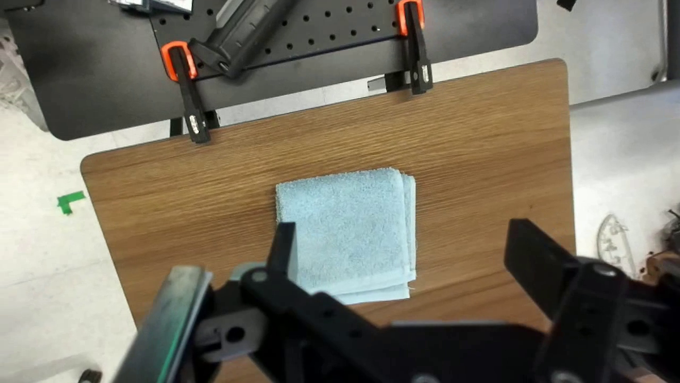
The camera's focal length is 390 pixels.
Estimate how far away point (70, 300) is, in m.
1.204
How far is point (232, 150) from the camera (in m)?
0.476
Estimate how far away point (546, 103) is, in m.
0.522
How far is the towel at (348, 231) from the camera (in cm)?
53.9
